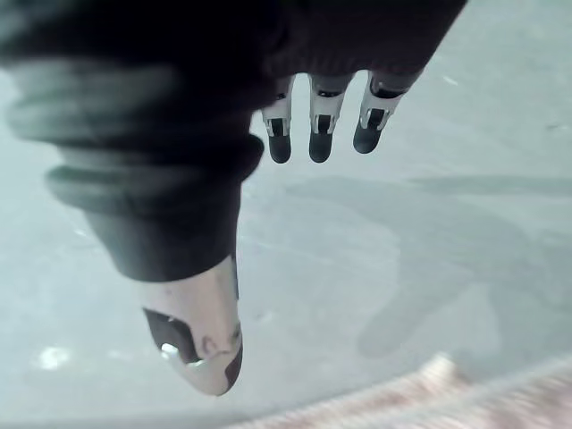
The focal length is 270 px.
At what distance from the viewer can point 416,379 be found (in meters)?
0.184

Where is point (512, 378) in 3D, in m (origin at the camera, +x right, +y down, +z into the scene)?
(0.179, 0.118, 0.201)

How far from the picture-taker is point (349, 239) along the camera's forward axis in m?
0.223

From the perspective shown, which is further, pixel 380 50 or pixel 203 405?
pixel 203 405

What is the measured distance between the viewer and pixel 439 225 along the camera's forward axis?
0.251 metres

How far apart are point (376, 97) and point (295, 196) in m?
0.110

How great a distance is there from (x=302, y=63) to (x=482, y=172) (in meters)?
0.325

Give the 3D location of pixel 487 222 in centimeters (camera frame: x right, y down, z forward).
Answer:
(20.9, -0.2, 26.7)

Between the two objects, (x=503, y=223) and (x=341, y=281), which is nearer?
(x=341, y=281)

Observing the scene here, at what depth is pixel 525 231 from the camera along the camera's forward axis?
0.274m

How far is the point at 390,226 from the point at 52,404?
257 millimetres

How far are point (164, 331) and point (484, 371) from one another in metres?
0.238

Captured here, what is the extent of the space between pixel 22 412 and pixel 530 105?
631 mm

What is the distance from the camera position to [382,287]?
0.210 metres

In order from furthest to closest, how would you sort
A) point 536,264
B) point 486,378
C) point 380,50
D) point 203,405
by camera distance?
point 536,264, point 486,378, point 203,405, point 380,50

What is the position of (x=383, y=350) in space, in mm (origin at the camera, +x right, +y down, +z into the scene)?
(74, 89, 189)

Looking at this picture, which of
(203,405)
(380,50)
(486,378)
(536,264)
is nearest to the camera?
(380,50)

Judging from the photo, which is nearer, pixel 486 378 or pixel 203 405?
pixel 203 405

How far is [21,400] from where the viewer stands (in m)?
0.135

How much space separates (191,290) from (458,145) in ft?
1.155

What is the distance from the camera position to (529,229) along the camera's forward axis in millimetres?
276

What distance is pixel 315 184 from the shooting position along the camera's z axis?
9.44 inches

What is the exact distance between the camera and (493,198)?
284 millimetres
